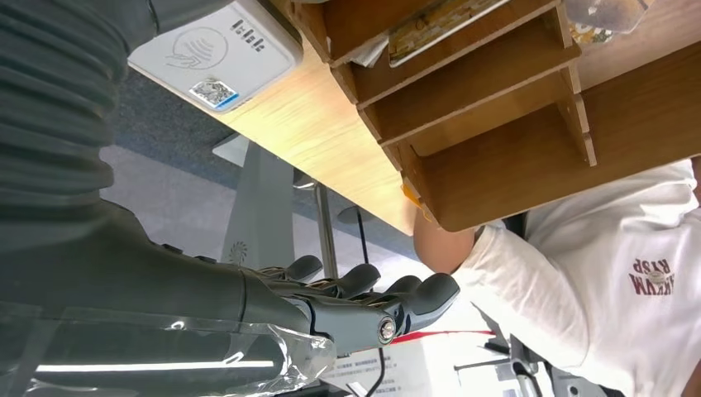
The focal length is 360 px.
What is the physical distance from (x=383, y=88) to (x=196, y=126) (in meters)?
1.448

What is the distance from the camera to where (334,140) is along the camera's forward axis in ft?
1.204

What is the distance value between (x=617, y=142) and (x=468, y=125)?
0.086m

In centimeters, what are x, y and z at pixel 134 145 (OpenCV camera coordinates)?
(-91.1, -24.1, 149.4)

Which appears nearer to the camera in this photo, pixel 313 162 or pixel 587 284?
pixel 313 162

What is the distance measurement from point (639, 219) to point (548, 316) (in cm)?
25.9

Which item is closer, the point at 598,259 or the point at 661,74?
the point at 661,74

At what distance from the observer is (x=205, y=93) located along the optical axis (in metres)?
0.245

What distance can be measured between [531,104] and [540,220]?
583mm

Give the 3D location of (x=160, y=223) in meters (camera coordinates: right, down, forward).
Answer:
(-1.153, 0.127, 2.161)

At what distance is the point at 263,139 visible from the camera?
347 mm

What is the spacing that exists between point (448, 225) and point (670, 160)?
125 mm

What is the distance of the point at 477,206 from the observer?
0.238m

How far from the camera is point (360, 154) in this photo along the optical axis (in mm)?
397

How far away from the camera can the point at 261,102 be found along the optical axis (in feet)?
0.996

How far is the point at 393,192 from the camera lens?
489mm

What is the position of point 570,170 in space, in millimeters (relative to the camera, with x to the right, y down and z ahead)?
(134, -19, 214)

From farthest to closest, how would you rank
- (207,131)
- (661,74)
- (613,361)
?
(207,131) → (613,361) → (661,74)

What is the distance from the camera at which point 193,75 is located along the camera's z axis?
0.756 feet

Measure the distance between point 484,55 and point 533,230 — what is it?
650 mm

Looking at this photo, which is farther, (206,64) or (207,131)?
(207,131)

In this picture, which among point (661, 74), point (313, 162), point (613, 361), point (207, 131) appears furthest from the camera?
point (207, 131)

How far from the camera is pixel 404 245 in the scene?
10.904ft
